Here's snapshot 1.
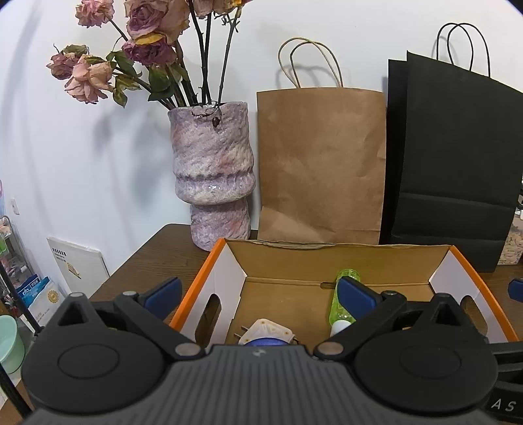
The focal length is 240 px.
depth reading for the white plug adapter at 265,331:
21.9 cm.
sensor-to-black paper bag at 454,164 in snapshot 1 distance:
25.7 cm.
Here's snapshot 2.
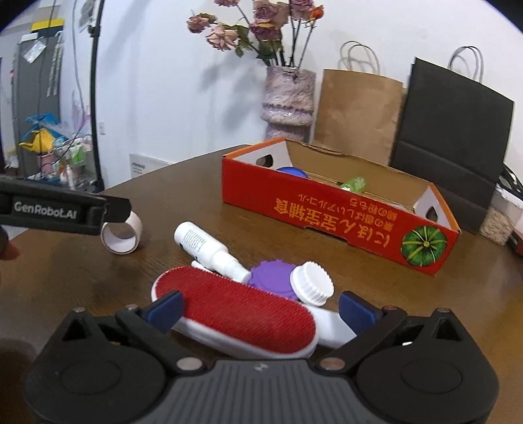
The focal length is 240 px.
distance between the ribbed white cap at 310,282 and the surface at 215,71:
78.9 cm.
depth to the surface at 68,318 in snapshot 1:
6.6 cm.
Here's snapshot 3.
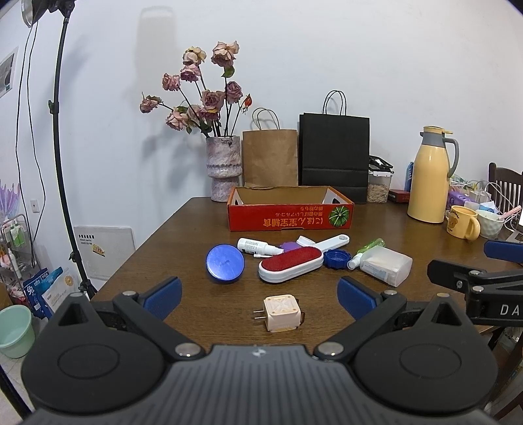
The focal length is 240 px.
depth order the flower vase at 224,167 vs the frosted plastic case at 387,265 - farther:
The flower vase.
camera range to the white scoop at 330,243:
49.7 cm.
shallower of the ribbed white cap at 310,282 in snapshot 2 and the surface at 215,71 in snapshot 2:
The ribbed white cap at 310,282 in snapshot 2.
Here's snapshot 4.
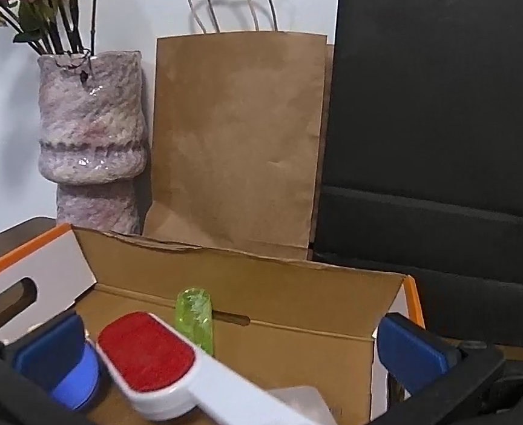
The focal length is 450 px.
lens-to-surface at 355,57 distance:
36.5 cm.
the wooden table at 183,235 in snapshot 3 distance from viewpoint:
59.7 cm.
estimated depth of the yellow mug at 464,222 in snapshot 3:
51.4 cm.
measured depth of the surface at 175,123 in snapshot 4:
49.5 cm.
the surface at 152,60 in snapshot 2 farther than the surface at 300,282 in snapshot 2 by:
57.5 cm.
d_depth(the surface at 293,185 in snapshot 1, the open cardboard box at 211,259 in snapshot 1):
11.2 cm.
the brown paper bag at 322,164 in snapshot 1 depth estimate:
34.9 cm.
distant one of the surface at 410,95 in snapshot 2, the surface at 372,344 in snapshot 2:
The surface at 410,95 in snapshot 2.
